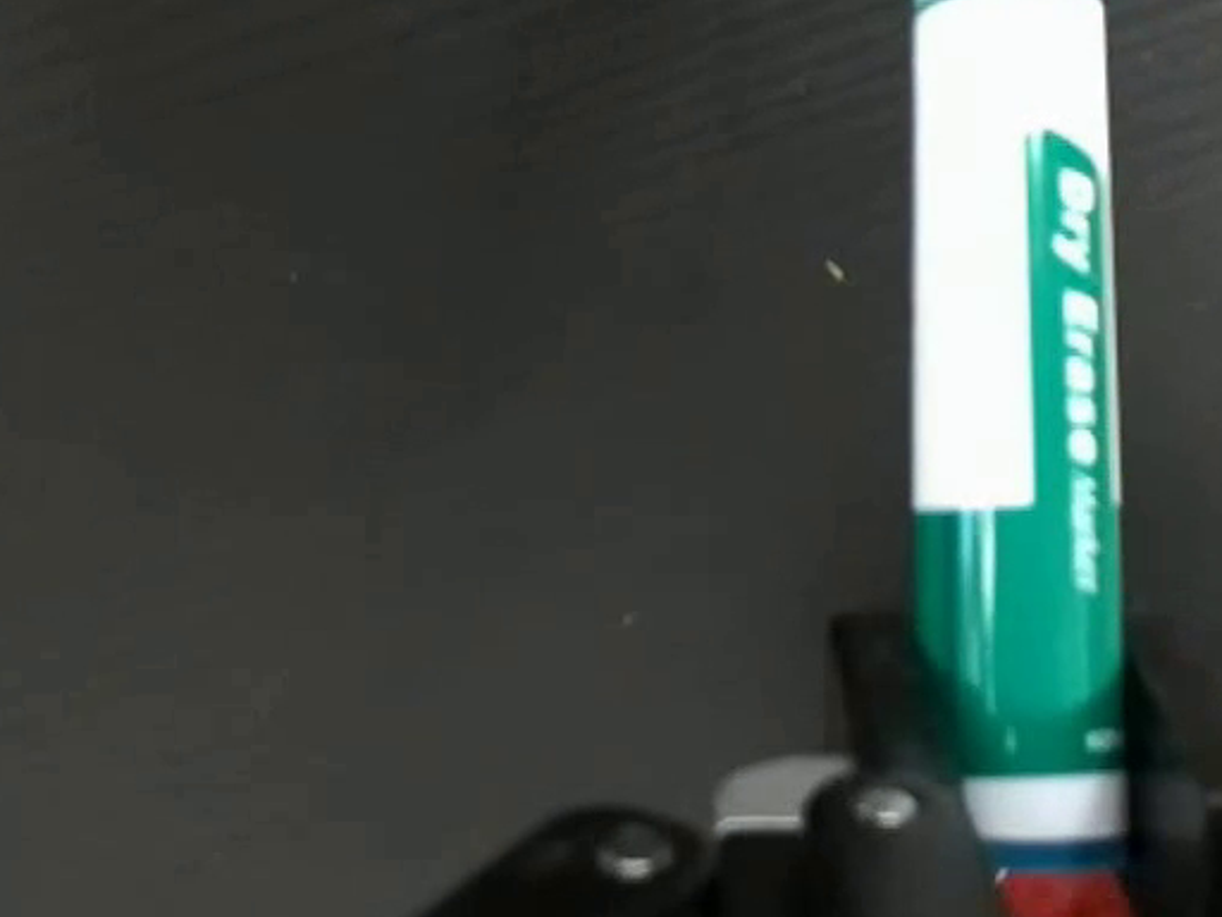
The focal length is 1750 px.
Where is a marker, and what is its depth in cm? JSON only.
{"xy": [1015, 220], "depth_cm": 15.3}
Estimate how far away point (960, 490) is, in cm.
15.3
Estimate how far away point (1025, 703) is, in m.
0.150
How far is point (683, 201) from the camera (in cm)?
21.8
